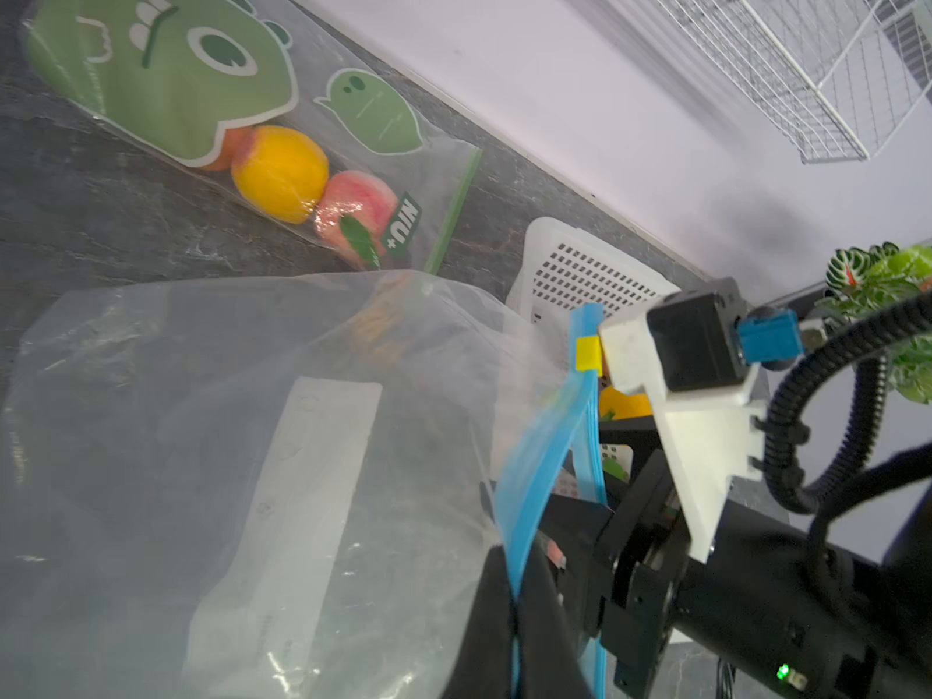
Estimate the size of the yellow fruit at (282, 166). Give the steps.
Real size: about 6.8 cm
Opposite edges: (260, 209), (301, 133)
Apparent size = sqrt((301 - 260)^2 + (209 - 133)^2) = 86 px
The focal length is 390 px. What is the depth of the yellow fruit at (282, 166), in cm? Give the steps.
Depth = focal length * real size / apparent size = 390 * 6.8 / 86 = 30.8 cm
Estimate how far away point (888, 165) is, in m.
0.567
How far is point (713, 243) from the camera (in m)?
0.728
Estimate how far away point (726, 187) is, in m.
0.631
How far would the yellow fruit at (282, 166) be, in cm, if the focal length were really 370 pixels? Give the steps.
Depth = focal length * real size / apparent size = 370 * 6.8 / 86 = 29.3 cm
